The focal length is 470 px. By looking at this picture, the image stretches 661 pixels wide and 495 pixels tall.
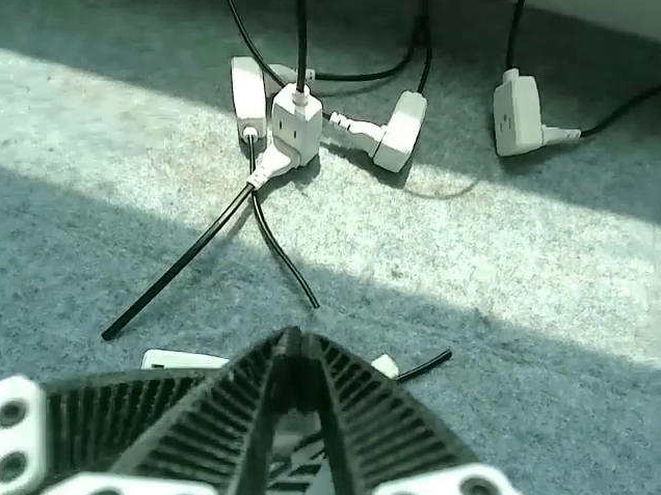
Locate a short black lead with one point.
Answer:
(426,363)

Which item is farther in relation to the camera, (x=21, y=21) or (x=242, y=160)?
(x=21, y=21)

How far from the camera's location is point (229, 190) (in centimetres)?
25.6

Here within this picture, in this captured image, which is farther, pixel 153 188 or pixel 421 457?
pixel 153 188

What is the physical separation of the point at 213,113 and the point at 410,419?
23.1cm

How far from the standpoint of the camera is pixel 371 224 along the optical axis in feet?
0.83

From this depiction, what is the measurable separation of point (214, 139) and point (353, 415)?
212 mm

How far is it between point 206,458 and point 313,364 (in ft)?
0.10

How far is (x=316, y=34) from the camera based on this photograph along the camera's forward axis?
29.7cm

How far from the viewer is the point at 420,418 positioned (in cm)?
9.0

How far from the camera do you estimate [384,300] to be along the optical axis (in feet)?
0.78

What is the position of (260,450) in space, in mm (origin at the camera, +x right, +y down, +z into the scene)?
(-14, 40, 92)

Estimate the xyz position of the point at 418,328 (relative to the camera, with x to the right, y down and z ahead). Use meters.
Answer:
(0.044, 0.041, 0.234)

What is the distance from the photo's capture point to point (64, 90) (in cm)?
27.3

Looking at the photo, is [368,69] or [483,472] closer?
[483,472]

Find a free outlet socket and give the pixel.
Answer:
(517, 112)

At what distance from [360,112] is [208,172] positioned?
9.7 centimetres

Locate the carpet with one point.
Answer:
[537, 268]

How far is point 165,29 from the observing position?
0.29m

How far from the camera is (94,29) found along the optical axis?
0.29 m
